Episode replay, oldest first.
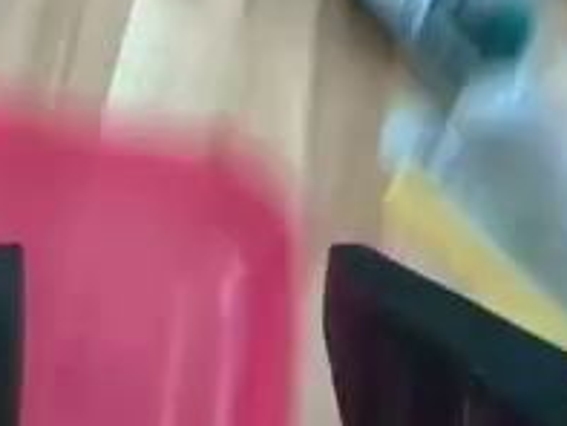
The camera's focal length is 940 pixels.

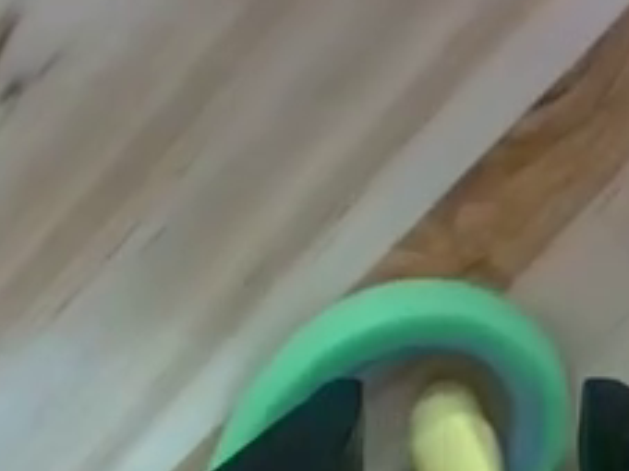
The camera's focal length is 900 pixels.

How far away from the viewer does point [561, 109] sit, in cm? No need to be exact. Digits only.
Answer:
11
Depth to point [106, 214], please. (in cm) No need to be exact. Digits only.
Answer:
12
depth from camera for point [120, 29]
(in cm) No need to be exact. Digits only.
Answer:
11
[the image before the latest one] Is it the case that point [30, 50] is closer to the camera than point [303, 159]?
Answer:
Yes.
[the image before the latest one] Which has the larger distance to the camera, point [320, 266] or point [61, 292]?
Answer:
point [320, 266]
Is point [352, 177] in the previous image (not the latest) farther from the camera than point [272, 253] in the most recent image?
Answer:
Yes.
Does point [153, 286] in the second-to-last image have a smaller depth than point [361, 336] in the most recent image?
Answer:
No.
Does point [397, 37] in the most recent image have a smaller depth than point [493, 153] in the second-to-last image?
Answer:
Yes.
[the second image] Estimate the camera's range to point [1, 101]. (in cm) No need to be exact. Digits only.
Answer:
11
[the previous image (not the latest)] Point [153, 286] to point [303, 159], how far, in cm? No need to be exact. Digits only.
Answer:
11
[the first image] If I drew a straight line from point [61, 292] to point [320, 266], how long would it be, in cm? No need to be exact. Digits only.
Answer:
12
